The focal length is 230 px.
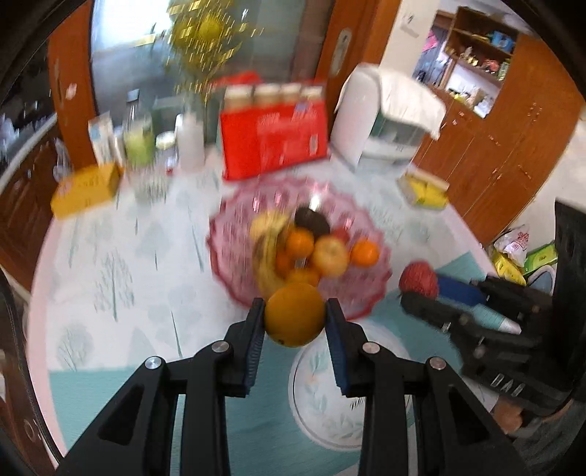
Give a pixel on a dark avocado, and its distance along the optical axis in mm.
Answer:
[311, 221], 337 mm

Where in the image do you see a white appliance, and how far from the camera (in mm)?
(381, 121), 445 mm

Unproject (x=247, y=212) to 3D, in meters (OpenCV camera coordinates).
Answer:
(-0.073, -0.058, 0.364)

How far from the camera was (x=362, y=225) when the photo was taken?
1.243 ft

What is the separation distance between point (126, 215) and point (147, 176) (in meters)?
0.093

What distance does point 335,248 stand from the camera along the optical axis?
0.326 metres

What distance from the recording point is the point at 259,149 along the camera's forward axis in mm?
424

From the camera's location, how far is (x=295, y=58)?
0.449 m

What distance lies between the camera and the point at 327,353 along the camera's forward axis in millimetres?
292

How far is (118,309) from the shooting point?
0.259m

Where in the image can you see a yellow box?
(86, 188)

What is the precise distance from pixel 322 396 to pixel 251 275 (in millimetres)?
197

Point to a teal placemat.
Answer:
(91,395)

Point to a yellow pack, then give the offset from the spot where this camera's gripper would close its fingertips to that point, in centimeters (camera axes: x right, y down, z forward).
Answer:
[426,190], offset (36.2, -19.0, 38.0)

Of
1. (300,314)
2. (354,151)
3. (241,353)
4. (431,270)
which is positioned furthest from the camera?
(354,151)

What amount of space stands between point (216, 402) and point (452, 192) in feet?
7.304

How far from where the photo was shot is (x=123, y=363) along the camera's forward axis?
217mm

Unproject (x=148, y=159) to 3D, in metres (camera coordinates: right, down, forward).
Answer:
(-0.324, -0.200, 0.407)

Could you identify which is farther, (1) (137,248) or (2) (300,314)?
(1) (137,248)

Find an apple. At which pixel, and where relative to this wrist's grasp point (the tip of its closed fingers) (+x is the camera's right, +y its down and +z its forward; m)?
(329, 256), offset (0.054, -0.022, 0.187)

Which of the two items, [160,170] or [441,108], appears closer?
[160,170]

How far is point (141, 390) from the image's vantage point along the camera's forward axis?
5.1 cm

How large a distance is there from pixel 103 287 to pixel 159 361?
332 millimetres
